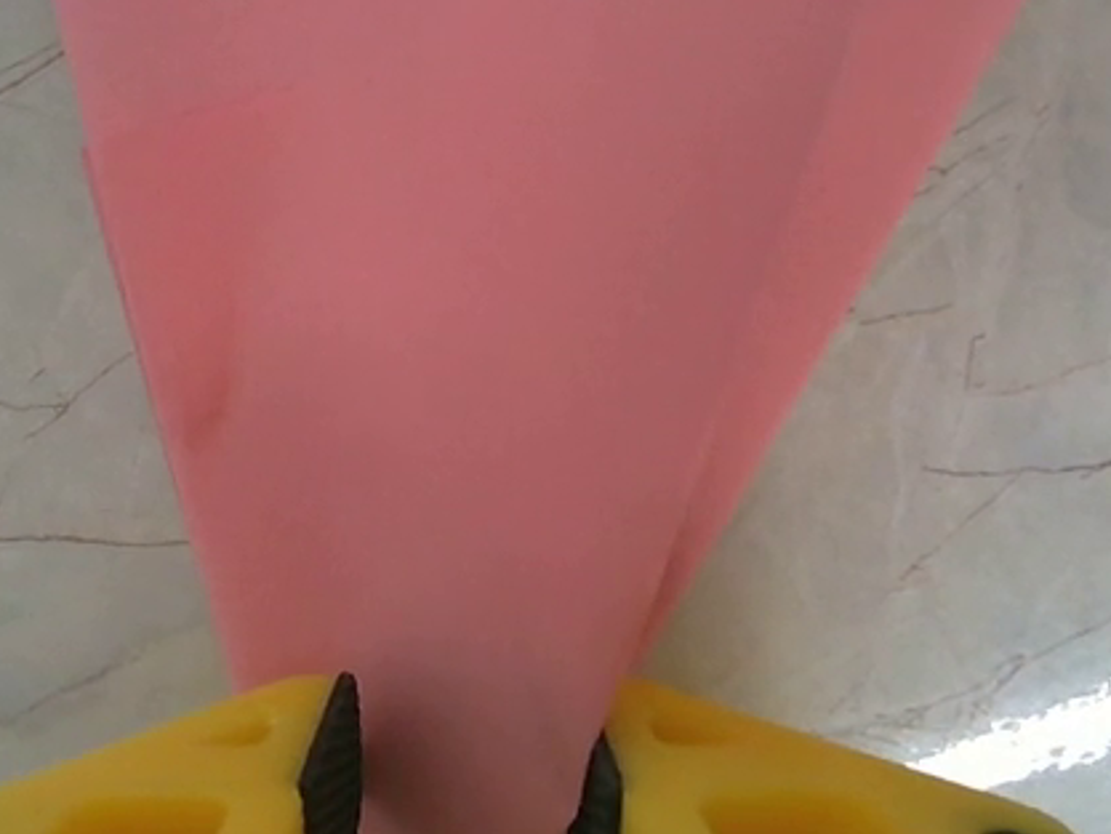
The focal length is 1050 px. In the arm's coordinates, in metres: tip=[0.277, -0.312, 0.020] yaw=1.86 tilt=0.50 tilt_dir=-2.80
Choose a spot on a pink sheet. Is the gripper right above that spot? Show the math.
Pink sheet: pixel (528, 41)
Going straight down, the gripper lands at: (460, 728)
Offset right in the image ~ 0.007 m
Offset up in the image ~ 0.062 m
Image right, in the arm's axes = (cos(yaw), sin(yaw)) = (cos(1.86), sin(1.86)) = (-0.285, 0.958)
Image up, in the arm's axes = (-sin(yaw), cos(yaw)) = (-0.958, -0.285)
Move = offset right * image right + offset up * image up = 0.007 * (-0.285, 0.958) + 0.062 * (-0.958, -0.285) = (-0.061, -0.011) m
Target = tip + move = (0.277, -0.312) + (-0.061, -0.011) = (0.216, -0.323) m
Length of the move = sqrt((-0.061)**2 + (-0.011)**2) = 0.062 m
Lined up (within 0.02 m)? 0.062 >= 0.02, so no
